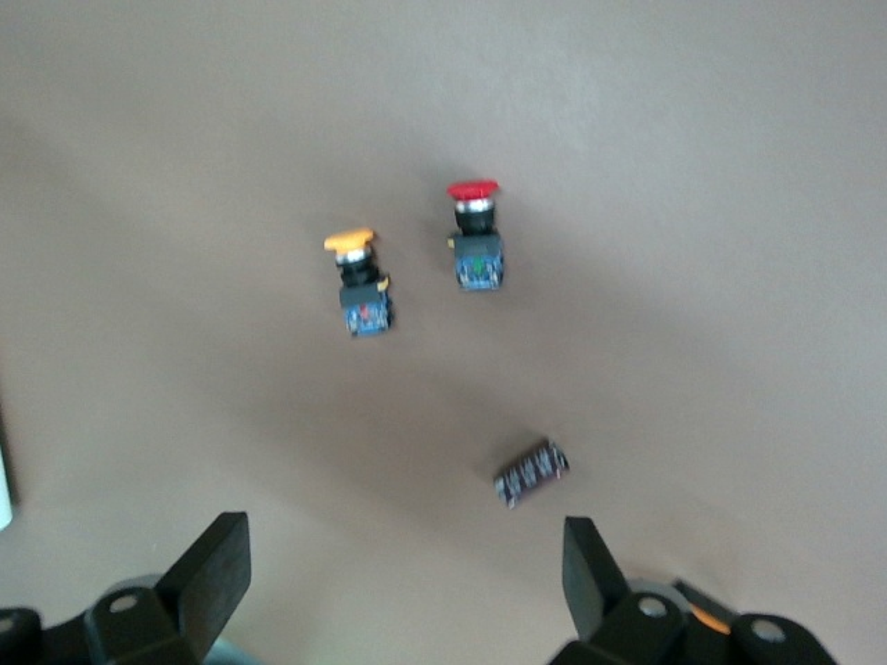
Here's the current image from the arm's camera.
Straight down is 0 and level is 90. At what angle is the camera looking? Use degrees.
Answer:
20 deg
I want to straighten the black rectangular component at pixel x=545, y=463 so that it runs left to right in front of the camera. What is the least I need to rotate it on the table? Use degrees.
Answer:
42 deg
